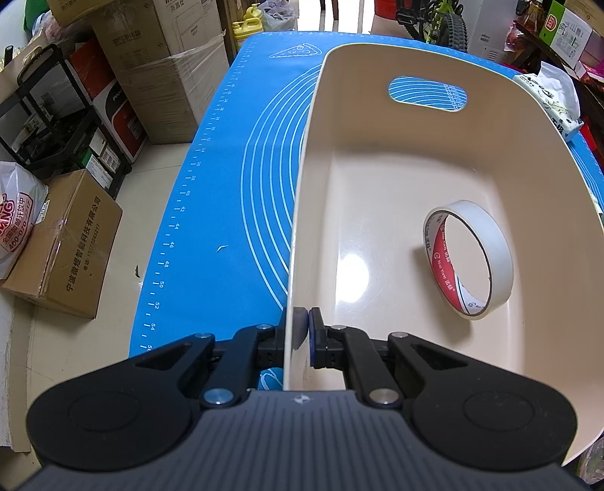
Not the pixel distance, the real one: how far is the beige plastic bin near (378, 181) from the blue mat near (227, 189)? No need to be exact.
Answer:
That's roughly 151 millimeters.
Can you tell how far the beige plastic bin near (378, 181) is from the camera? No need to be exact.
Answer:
Roughly 264 millimeters.
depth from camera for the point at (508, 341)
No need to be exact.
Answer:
That's 187 millimeters.
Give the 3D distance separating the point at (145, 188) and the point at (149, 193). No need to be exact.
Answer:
Somewhere around 35 millimeters.
